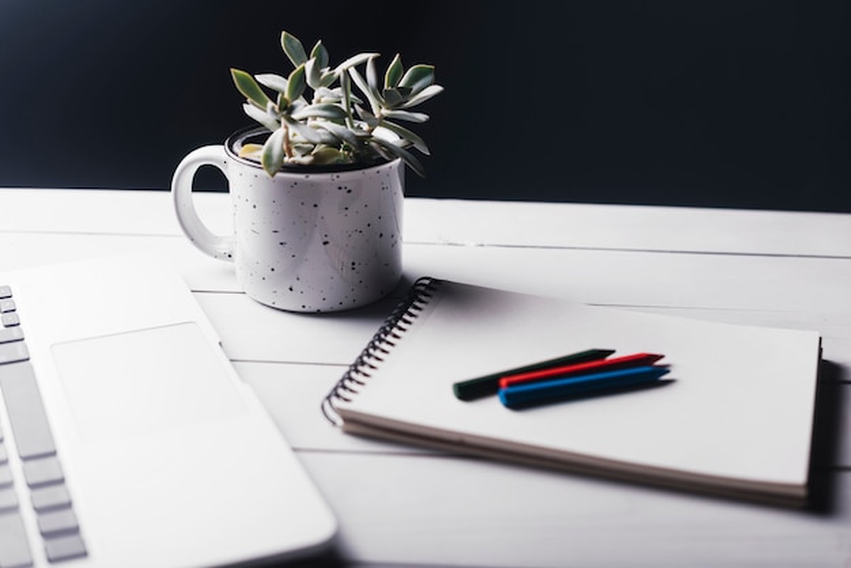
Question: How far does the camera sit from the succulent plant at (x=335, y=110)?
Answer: 0.669m

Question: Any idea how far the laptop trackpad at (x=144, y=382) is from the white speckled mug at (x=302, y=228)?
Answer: 0.110m

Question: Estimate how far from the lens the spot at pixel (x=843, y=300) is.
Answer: 0.751m

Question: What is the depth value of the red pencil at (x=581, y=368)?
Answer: 0.629m

